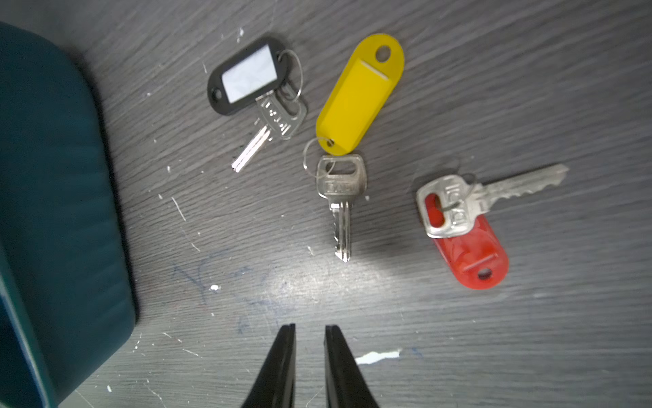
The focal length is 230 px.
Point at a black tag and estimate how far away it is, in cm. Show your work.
Location: (252, 72)
Edge pixels: (235, 54), (259, 96)
Apparent span = sqrt((259 - 235)^2 + (96 - 54)^2) = 48 px
Physical span: about 2.2 cm
Distance from the camera = focal length * physical span / apparent span = 230 * 2.2 / 48 = 10.5 cm
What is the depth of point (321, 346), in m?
0.148
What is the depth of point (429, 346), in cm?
12.4
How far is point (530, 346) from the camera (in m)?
0.108
